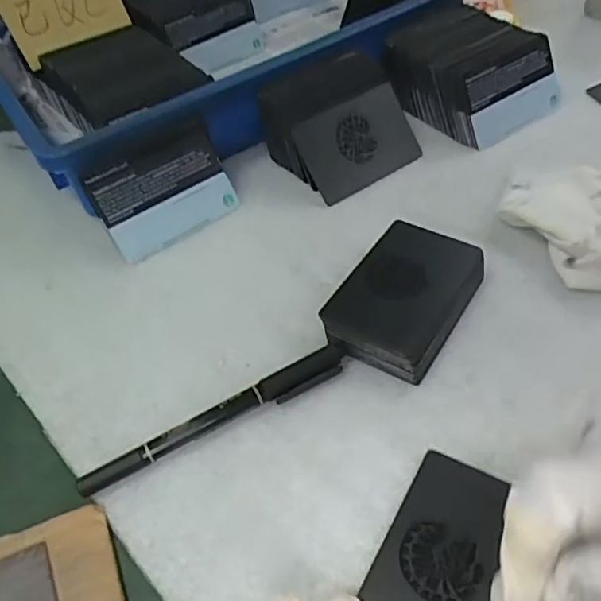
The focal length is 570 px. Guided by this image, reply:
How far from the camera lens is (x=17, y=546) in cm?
24.5

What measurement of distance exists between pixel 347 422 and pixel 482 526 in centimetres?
7.5

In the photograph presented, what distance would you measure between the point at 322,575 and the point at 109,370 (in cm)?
15.5

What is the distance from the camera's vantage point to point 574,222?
323 millimetres

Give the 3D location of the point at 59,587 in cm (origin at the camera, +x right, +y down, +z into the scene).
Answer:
(-9.8, 11.7, 23.3)

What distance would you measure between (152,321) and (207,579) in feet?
0.480

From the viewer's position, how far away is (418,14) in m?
0.424

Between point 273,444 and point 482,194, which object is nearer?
point 273,444

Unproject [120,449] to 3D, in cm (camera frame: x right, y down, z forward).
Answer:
(-8.7, 7.2, 27.8)

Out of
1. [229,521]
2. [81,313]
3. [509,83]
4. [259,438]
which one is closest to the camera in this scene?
[229,521]

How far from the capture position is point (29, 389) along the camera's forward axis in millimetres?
305

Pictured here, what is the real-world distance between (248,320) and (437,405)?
0.113 metres

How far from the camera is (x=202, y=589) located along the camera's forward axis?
0.760 ft

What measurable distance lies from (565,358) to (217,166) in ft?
0.787

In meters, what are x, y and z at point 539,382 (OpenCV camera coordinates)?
(0.117, 0.040, 0.280)

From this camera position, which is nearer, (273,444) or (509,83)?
(273,444)

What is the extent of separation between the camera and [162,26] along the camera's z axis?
0.483m

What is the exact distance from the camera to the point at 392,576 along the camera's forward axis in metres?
0.228

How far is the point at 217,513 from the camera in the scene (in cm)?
25.1

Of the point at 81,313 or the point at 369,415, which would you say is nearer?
the point at 369,415

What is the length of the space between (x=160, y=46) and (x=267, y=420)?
1.055 ft

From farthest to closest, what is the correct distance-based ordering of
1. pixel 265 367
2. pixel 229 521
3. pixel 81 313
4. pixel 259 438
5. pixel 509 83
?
pixel 509 83
pixel 81 313
pixel 265 367
pixel 259 438
pixel 229 521

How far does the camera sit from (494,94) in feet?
1.315
